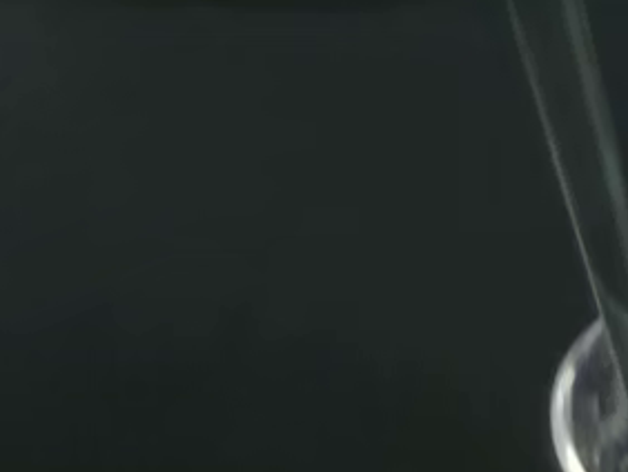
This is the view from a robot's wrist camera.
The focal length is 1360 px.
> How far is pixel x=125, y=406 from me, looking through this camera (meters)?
0.397 meters
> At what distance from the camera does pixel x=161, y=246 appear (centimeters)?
44.4 centimeters
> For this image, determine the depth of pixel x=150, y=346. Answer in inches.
16.2 inches
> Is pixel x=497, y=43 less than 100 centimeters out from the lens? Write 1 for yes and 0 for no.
1
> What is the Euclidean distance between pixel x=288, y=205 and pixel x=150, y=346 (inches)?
2.7 inches
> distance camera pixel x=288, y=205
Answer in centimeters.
44.8 centimeters
